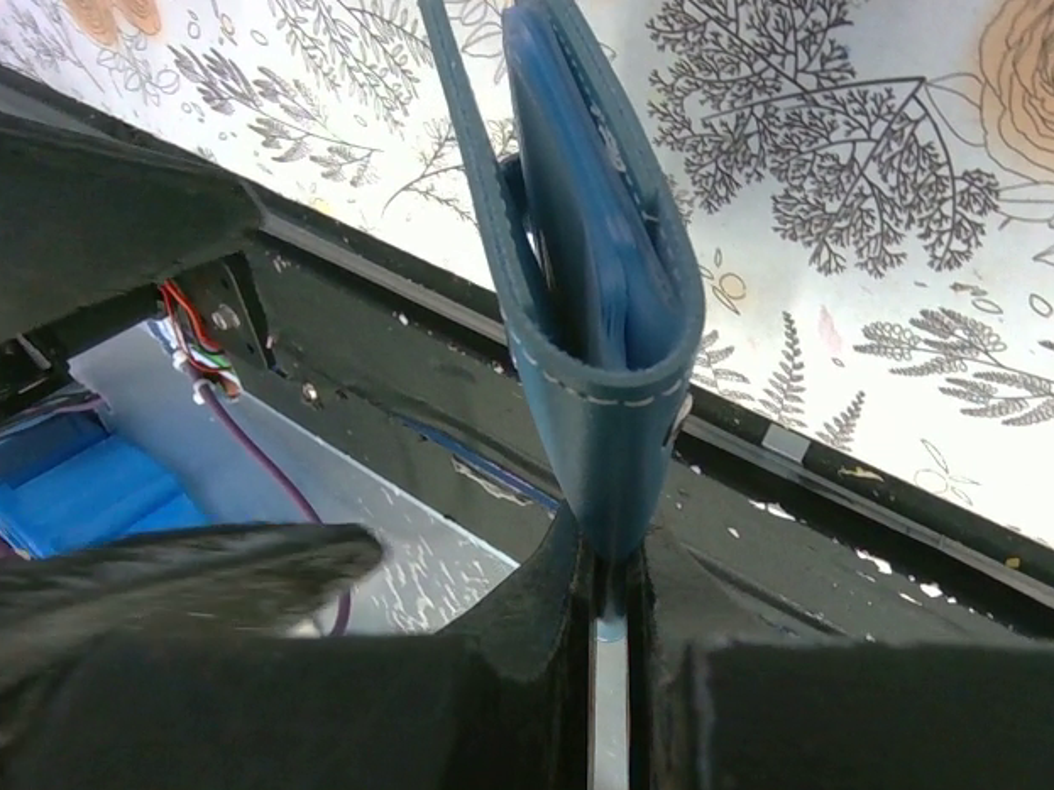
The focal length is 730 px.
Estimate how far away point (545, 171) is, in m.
0.090
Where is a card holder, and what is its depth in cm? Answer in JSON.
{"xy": [603, 300], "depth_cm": 8.2}
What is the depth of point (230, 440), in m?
0.513
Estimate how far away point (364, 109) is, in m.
0.234
